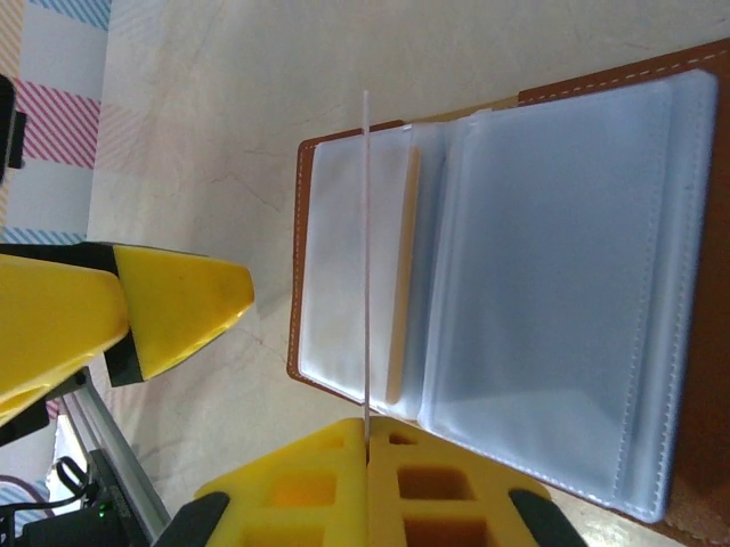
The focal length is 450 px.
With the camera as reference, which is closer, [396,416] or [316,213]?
[396,416]

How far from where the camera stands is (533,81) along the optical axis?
12.7 cm

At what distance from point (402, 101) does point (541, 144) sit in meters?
0.066

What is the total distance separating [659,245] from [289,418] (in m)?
0.165

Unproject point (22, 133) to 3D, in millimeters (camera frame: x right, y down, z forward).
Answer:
(-129, -54, 170)

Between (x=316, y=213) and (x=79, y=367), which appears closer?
(x=79, y=367)

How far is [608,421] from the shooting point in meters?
0.099

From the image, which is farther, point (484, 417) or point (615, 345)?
point (484, 417)

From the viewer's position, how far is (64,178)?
57.0cm

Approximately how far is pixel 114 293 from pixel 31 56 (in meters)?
0.597

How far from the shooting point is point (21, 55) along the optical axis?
52.1 centimetres

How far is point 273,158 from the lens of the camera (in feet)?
0.749

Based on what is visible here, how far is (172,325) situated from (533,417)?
131 mm

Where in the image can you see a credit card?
[365, 228]

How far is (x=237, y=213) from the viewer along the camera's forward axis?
25.4 cm

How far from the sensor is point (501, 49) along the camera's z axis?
0.444ft

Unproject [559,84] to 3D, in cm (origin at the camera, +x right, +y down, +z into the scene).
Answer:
(5.3, -5.0, 11.7)

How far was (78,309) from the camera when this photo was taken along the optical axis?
0.099 m
